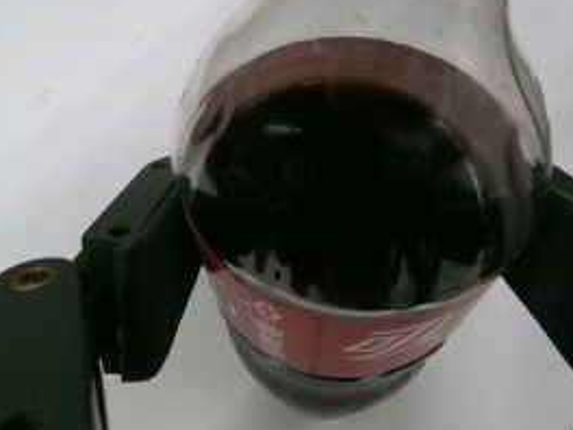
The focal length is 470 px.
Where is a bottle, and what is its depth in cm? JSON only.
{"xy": [361, 163], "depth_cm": 6.7}
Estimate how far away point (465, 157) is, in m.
0.068
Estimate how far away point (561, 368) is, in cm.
18.4
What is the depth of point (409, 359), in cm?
9.5
